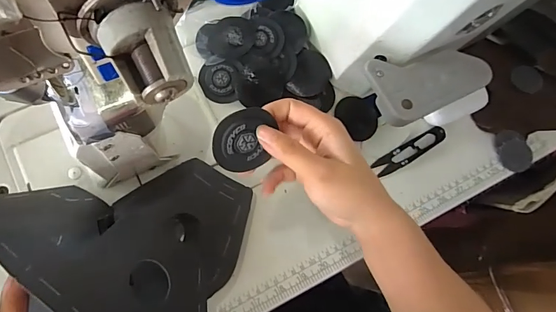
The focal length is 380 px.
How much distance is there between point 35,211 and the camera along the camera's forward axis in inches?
11.71

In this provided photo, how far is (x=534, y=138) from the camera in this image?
0.481 m

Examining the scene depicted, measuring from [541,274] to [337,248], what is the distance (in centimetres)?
46.4

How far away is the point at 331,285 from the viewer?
46.0 cm

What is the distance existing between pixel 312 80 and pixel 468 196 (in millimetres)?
216

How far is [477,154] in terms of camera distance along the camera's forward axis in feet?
1.530

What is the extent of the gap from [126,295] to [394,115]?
27.2cm

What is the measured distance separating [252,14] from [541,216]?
642 millimetres

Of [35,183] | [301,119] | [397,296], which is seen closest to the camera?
[301,119]

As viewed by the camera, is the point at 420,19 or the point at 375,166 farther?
the point at 375,166

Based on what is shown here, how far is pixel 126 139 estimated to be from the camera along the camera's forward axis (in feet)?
0.861

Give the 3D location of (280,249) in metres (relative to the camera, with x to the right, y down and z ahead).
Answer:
(0.002, 0.096, 0.402)

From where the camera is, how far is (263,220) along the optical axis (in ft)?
1.340

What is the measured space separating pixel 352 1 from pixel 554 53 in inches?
11.33

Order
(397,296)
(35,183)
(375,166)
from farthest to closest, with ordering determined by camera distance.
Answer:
(375,166) > (35,183) > (397,296)

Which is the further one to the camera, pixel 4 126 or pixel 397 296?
pixel 4 126

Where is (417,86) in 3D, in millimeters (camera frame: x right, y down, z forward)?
(129, -65, 365)

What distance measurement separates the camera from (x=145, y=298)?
292mm

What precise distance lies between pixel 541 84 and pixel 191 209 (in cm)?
43.5

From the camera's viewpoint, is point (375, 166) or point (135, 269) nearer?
point (135, 269)

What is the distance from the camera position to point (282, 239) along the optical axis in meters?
0.405

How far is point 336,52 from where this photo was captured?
1.354 ft

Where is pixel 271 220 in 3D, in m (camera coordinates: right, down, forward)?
(-0.007, 0.068, 0.410)
